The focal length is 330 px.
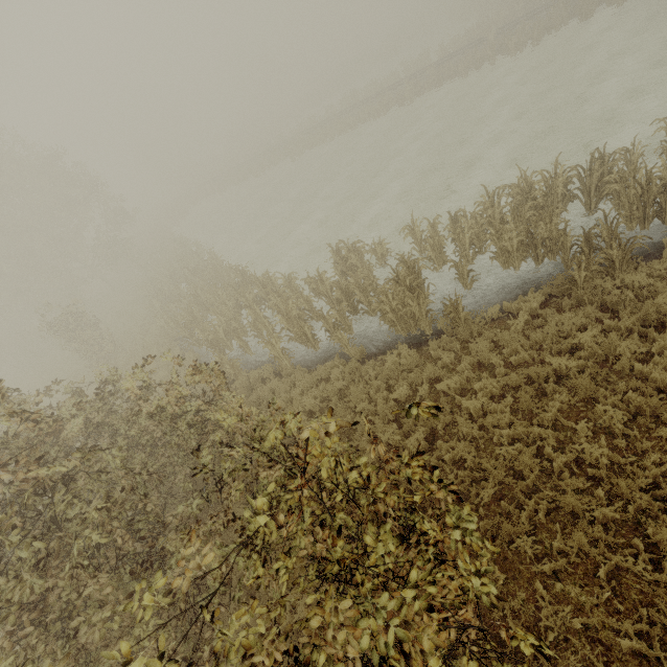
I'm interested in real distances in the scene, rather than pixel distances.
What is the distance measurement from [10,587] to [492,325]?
1008 centimetres

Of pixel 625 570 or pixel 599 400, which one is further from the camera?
pixel 599 400

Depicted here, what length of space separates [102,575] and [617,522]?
770 centimetres

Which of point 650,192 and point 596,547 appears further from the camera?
point 650,192

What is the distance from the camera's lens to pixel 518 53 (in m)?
24.7

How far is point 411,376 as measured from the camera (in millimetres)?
8807

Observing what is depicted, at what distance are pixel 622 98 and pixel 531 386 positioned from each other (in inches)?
618

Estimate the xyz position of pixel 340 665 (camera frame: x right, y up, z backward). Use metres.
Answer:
(0.05, -2.45, -2.47)

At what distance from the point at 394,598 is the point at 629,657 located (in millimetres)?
4768

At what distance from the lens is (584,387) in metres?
6.36

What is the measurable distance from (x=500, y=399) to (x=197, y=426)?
281 inches

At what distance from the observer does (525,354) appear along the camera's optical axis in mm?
7499

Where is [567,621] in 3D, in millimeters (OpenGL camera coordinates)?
(3246, -4004, -4656)

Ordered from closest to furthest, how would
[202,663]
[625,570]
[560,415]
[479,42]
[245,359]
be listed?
[625,570] < [202,663] < [560,415] < [245,359] < [479,42]

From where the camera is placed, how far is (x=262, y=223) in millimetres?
26868

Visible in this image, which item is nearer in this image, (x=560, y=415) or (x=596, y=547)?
(x=596, y=547)

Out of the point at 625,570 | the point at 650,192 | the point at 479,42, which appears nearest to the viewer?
the point at 625,570

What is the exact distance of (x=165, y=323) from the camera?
1770 centimetres

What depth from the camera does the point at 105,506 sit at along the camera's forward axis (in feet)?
17.6

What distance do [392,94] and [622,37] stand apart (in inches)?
648

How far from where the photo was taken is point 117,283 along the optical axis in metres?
31.4
